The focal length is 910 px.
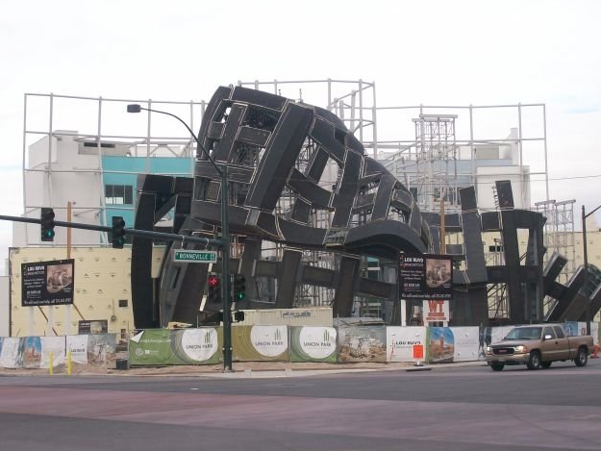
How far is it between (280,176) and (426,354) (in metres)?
15.9

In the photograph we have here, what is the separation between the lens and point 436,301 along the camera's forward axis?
1983 inches

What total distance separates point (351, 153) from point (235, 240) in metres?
9.49

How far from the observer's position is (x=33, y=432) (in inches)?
688

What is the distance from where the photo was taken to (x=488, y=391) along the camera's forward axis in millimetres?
23965

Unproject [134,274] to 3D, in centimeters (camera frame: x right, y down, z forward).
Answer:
(-1126, 332, 6136)

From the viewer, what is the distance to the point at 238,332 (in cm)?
4688

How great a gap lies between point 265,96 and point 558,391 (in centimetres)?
3655

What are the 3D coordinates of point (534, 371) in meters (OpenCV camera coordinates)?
(8.87, 5.55, 34.65)

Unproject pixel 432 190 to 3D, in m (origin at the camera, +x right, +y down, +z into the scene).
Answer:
(10.37, -2.73, 71.62)

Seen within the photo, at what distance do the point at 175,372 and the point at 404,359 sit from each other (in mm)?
11331

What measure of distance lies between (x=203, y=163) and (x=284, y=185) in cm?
525

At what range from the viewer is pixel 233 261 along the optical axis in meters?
58.4

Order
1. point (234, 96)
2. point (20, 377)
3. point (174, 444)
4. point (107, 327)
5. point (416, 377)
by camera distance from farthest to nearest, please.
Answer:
point (107, 327) → point (234, 96) → point (20, 377) → point (416, 377) → point (174, 444)

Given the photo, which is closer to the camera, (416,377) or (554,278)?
(416,377)

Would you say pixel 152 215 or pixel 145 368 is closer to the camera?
pixel 145 368

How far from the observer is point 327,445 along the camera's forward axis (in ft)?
46.7

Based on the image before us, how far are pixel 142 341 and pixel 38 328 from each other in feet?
109

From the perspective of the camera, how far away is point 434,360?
45.5 metres

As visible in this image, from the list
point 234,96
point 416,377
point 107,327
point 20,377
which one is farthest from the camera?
point 107,327

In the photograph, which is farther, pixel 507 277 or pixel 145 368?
pixel 507 277

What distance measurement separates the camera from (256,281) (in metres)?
61.0

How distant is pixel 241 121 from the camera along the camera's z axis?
56139 mm
